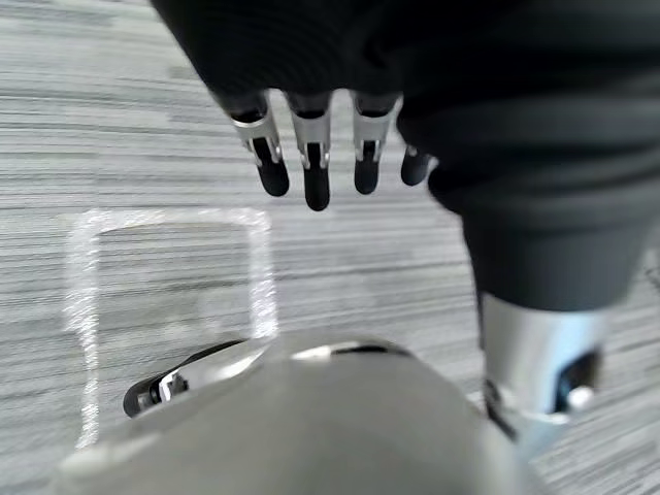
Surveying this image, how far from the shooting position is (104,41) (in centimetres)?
56.0

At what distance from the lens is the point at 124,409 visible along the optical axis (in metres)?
0.47

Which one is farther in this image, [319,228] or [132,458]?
[319,228]

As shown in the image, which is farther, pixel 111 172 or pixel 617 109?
pixel 111 172

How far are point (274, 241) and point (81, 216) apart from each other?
30.5 centimetres

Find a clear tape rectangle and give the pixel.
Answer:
(94, 309)

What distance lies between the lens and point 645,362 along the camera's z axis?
92.0 cm

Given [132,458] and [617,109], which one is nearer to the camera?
[617,109]

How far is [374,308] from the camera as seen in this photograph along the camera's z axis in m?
0.63

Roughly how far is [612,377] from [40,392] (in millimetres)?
1245

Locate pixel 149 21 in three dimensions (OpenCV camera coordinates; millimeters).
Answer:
(-364, -449, 595)

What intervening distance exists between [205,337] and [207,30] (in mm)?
531

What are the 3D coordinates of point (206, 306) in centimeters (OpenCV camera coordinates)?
(-22.5, 8.6, 52.9)

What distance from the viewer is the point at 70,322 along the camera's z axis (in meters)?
0.47

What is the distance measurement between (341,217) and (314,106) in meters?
0.54

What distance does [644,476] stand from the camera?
2.687ft

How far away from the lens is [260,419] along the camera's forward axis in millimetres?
167

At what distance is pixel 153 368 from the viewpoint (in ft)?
1.60
